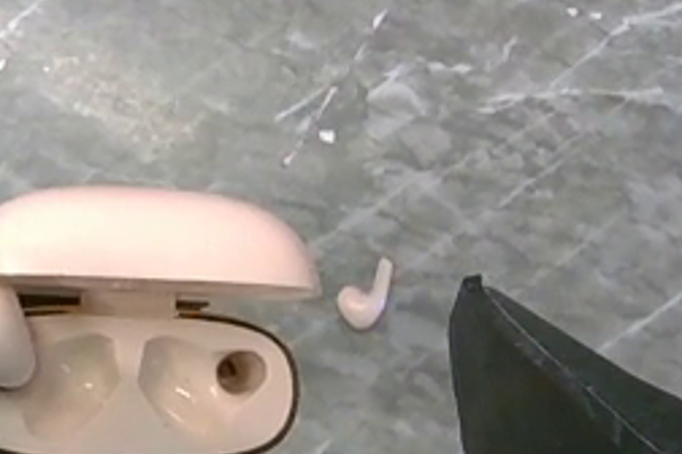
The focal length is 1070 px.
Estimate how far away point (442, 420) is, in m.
0.439
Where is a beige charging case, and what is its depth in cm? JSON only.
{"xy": [71, 341], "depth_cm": 16.0}
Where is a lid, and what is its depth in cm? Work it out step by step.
Location: (85, 236)
Edges: (135, 287), (140, 187)
Size in the image = sqrt((140 - 135)**2 + (287 - 187)**2) = 100 px
True size ~ 1.4 cm
Depth = focal length * true size / size in the image = 1070 * 1.4 / 100 = 15.0 cm
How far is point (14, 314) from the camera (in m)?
0.150
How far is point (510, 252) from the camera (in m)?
0.449
